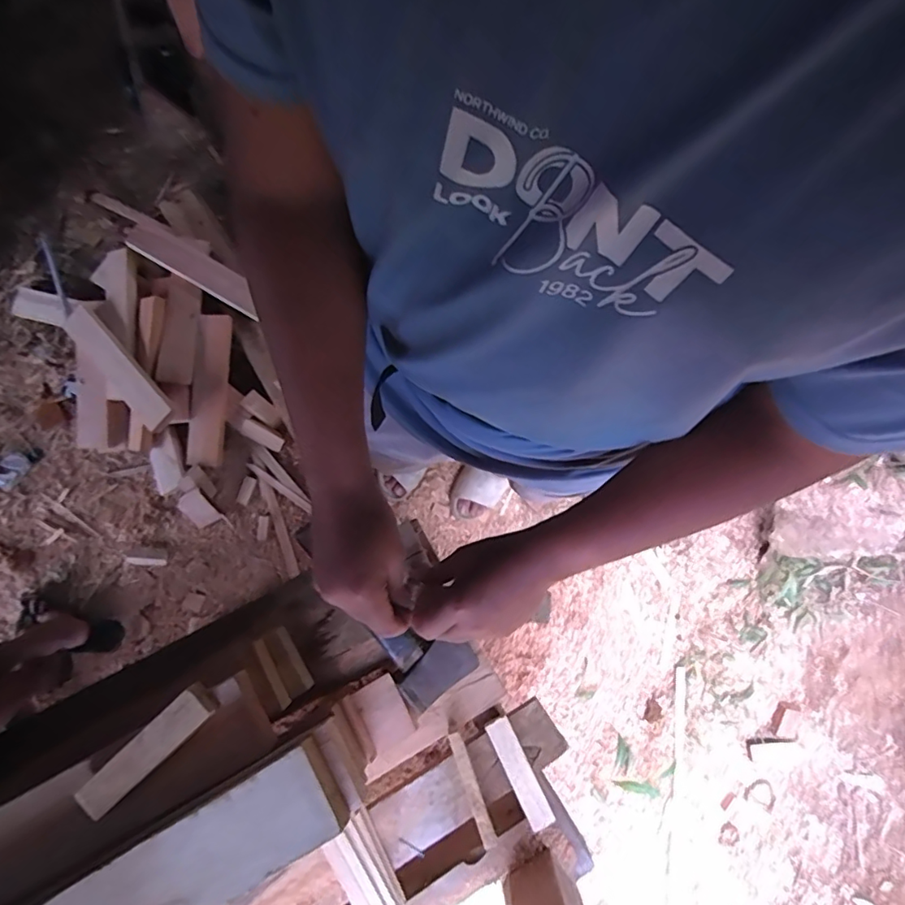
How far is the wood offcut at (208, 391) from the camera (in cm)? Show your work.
Opposite edges: (218, 315), (204, 467)
Real span ≈ 40.4 cm
Apparent span = √((218 − 204)² + (467 − 315)²) = 153 px
Focal length ≈ 520 px
Depth = focal length × real span ÷ apparent span = 520 × 40.4 ÷ 153 = 137.3 cm
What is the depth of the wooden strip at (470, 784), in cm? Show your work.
Opposite edges: (451, 732), (492, 849)
Real span ≈ 15.5 cm
Apparent span = √((492 − 451)² + (849 − 732)²) = 124 px
Depth = focal length × real span ÷ apparent span = 520 × 15.5 ÷ 124 = 65.0 cm
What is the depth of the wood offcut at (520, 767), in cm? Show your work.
Opposite edges: (495, 720), (546, 829)
Real span ≈ 15.1 cm
Apparent span = √((546 − 495)² + (829 − 720)²) = 120 px
Depth = focal length × real span ÷ apparent span = 520 × 15.1 ÷ 120 = 65.4 cm
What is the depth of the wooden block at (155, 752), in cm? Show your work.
Opposite edges: (82, 810), (210, 693)
Real span ≈ 16.1 cm
Apparent span = √((210 − 82)² + (810 − 693)²) = 173 px
Depth = focal length × real span ÷ apparent span = 520 × 16.1 ÷ 173 = 48.4 cm
